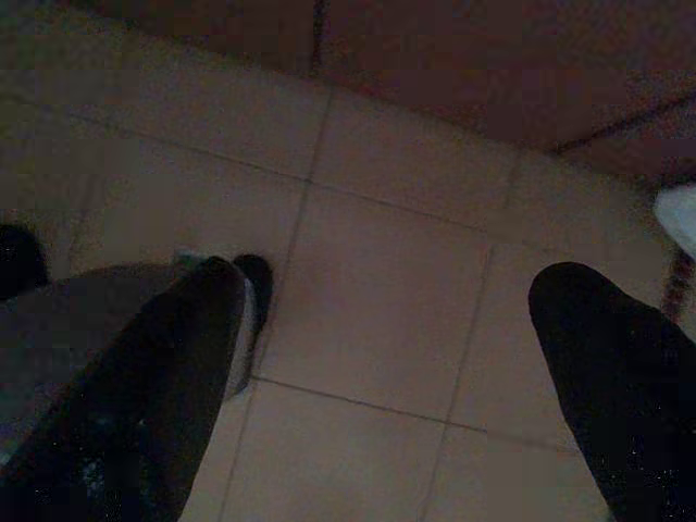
Which of the spot at pixel (333, 23) or the spot at pixel (206, 140) is the shorter distance from the camera?
The spot at pixel (333, 23).
Measure the straight-line distance from the spot at pixel (456, 507) to the spot at pixel (206, 140). (Unit: m)
~0.641 meters.
So is the spot at pixel (456, 507) further from the camera than 0.3 meters, would you say?
Yes.
how far is it the spot at pixel (493, 214) to the spot at pixel (333, 23)
(Unit: m)
~0.344 meters.
